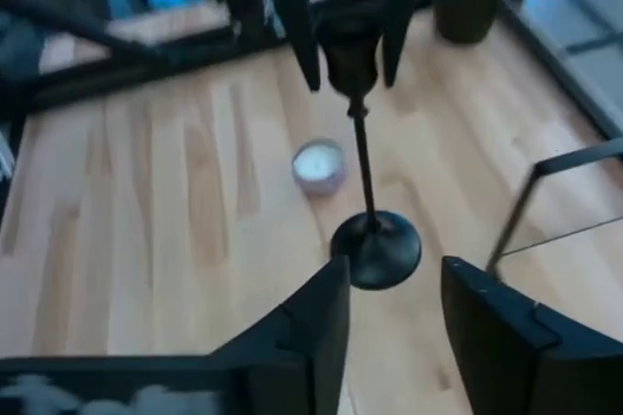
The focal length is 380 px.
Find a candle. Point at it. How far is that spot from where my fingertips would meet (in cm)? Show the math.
Where the fingertips would meet: at (404, 275), depth ≈ 10.9 cm
Candle: at (317, 161), depth ≈ 43.4 cm
Forward = object depth - fingertip depth = 43.4 - 10.9 = 32.5 cm
Right of the fingertips ≈ -6.6 cm
Down from the fingertips ≈ -7.3 cm
Straight-line distance = √(forward² + right² + down²) = √(32.5² + (-6.6)² + (-7.3)²) = 34.0 cm
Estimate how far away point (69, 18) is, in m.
0.481
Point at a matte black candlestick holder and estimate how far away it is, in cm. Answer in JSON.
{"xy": [375, 238], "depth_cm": 25.9}
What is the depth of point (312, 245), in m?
0.416
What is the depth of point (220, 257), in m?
0.420
